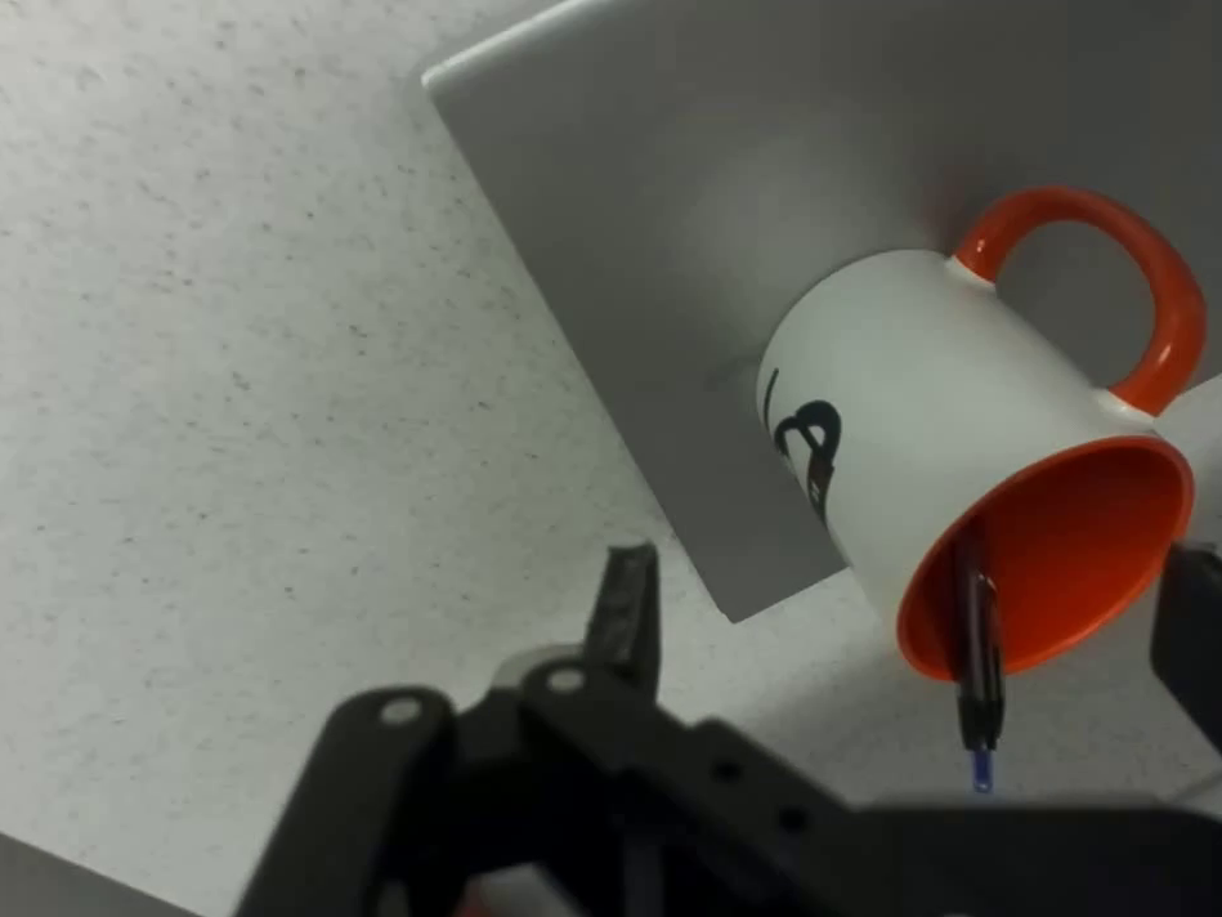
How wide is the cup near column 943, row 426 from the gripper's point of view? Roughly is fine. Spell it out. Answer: Four inches.
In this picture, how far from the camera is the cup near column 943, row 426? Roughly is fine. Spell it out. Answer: Nine inches.
